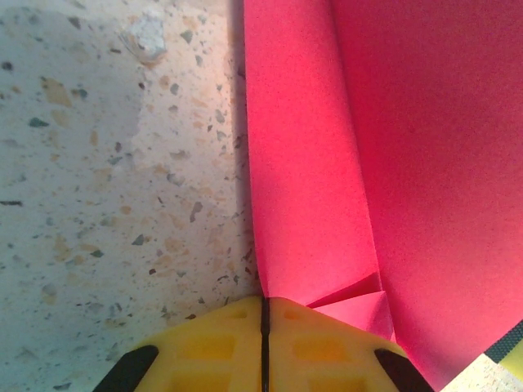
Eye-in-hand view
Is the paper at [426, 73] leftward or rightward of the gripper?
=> Right
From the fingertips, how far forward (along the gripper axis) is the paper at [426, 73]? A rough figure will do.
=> 1 cm
